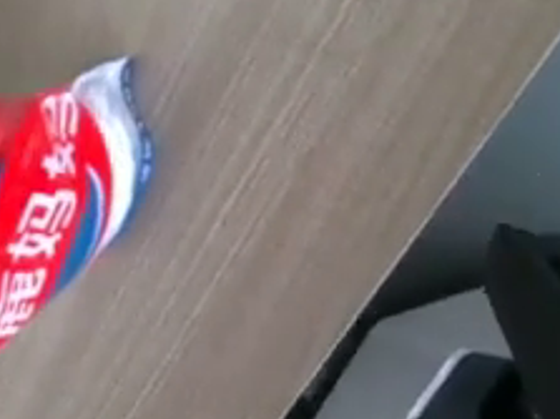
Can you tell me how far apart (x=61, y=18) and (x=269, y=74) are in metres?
0.10

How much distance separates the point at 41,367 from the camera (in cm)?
42.1

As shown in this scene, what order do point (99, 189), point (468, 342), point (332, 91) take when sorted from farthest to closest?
point (468, 342), point (332, 91), point (99, 189)

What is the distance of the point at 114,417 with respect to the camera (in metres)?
0.42

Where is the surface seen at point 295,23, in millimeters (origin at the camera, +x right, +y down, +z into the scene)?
(4, -77, 362)

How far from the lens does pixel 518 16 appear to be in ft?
1.16

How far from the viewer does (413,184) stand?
375mm

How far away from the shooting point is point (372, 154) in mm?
373

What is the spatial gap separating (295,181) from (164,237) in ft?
0.22

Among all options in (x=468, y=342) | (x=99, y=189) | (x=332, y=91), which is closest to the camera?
(x=99, y=189)

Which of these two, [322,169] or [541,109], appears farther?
[541,109]

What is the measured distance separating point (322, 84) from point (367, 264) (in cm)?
8.3

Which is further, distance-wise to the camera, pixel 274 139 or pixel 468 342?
pixel 468 342

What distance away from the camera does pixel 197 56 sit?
369 millimetres

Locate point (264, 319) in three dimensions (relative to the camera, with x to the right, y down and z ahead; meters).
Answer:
(-0.008, 0.053, 0.397)

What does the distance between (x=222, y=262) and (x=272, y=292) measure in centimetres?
2.7

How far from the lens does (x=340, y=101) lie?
369mm

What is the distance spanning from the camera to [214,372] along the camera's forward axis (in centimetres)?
40.9

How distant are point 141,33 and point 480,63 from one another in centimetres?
14.0

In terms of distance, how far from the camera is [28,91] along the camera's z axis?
0.38m

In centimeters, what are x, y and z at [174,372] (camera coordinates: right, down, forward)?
(-5.3, 8.3, 41.1)

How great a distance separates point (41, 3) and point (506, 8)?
0.635ft

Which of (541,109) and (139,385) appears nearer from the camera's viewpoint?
(139,385)
